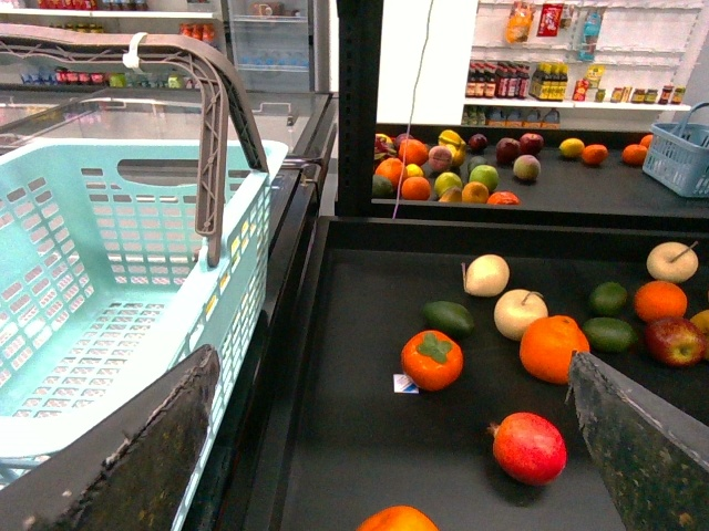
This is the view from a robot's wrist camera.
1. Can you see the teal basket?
yep
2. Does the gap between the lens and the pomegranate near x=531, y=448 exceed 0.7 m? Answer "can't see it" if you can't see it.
nope
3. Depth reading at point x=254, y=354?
0.469 m
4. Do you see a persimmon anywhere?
yep
